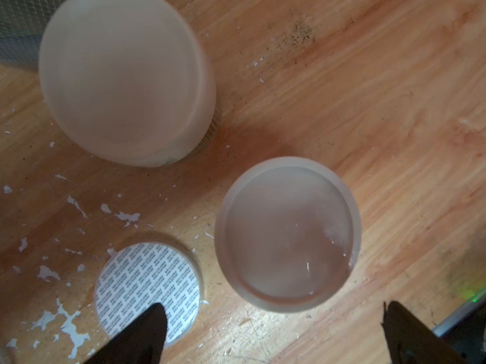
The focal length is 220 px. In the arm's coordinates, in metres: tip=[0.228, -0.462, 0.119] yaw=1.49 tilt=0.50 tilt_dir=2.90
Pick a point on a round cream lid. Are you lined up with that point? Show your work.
Round cream lid: pixel (286, 234)
Spot straight below the gripper: (268, 283)
Offset right in the image ≈ 0.011 m
Offset up in the image ≈ 0.027 m
Image right, in the arm's axes = (cos(yaw), sin(yaw)) = (cos(1.49), sin(1.49)) = (0.081, 0.997)
Image up, in the arm's axes = (-sin(yaw), cos(yaw)) = (-0.997, 0.081)
Move = offset right × image right + offset up × image up = 0.011 × (0.081, 0.997) + 0.027 × (-0.997, 0.081) = (-0.026, 0.013) m
Goal = tip + move = (0.228, -0.462) + (-0.026, 0.013) = (0.202, -0.449) m
Distance to move = √((-0.026)² + 0.013²) = 0.029 m
Lined up (within 0.02 m)? 0.029 ≥ 0.02, so no
